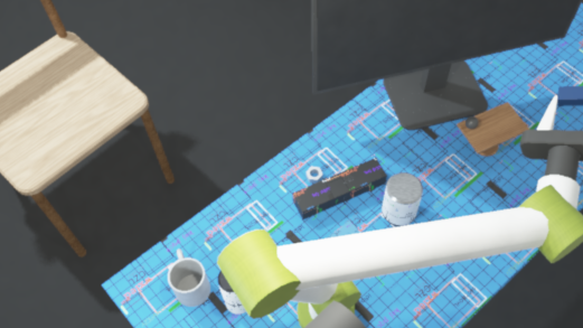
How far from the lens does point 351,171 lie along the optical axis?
140.0cm

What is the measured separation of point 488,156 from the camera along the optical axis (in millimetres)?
1450

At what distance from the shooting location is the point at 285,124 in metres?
2.431

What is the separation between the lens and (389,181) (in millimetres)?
1303

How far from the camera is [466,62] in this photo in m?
1.583

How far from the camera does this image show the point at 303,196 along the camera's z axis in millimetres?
1373

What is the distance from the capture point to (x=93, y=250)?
7.205 feet

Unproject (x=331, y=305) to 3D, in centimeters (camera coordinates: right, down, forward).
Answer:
(4.6, 16.1, 73.8)

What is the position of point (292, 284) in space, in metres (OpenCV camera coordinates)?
(0.002, 0.166, 0.891)

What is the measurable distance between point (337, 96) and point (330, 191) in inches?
45.75

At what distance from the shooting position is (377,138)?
1.488 meters

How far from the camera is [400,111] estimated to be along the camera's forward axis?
1.513 m

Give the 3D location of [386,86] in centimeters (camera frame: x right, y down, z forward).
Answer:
(22.9, -18.5, 155.1)
